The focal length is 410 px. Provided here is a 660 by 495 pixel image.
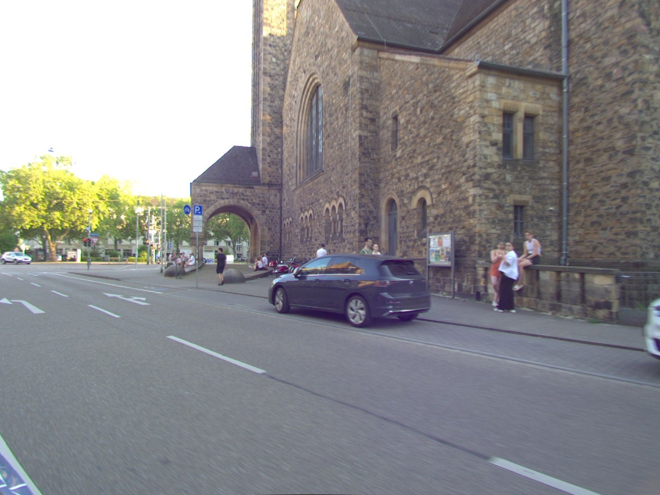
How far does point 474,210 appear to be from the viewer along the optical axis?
12493 millimetres

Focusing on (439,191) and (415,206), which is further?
(415,206)

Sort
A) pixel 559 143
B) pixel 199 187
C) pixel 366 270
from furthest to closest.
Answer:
1. pixel 199 187
2. pixel 559 143
3. pixel 366 270

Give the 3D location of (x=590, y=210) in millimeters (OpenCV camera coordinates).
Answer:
(7629, -1038, 12432)

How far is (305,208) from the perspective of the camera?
26409 mm

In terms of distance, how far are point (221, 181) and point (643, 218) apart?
2732 centimetres

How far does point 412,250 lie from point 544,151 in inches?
211

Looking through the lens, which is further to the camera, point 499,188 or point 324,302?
point 499,188

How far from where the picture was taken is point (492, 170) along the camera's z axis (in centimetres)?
1257

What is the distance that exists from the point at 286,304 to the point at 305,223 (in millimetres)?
17086

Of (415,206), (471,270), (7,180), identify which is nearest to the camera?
(471,270)

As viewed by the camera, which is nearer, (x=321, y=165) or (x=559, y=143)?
(x=559, y=143)

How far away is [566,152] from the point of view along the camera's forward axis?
13.1 metres

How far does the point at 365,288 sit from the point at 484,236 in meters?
5.86

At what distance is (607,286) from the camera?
845 cm

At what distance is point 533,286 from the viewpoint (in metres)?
10.3

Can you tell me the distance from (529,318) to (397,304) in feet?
10.9

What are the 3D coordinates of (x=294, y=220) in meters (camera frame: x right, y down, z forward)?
(-2.51, -1.89, 29.15)

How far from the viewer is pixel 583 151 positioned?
12.7m

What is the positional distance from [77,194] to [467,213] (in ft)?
254

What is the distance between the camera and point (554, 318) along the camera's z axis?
916 centimetres

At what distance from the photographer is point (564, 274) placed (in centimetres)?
950

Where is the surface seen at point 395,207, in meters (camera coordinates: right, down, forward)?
(2.82, -1.67, 17.91)
